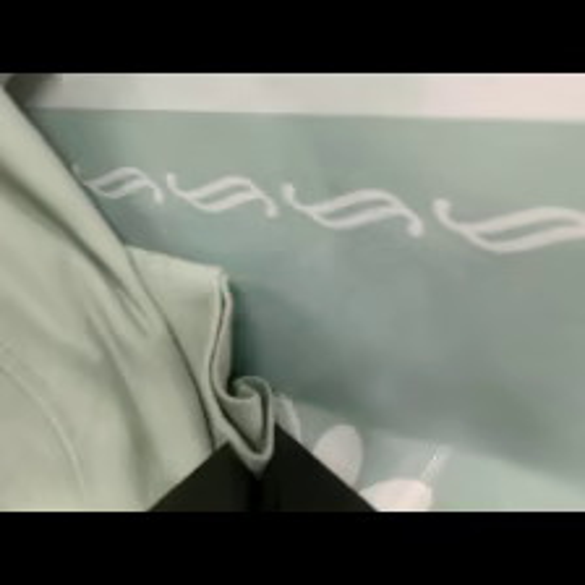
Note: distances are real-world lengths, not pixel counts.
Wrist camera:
The estimated distance from the spot at pixel (288, 474) to the spot at pixel (238, 494) is 1.6cm.
In camera coordinates, the spot at pixel (299, 468) has a depth of 15.6cm.
The camera depth at the spot at pixel (238, 494) is 14.4cm.
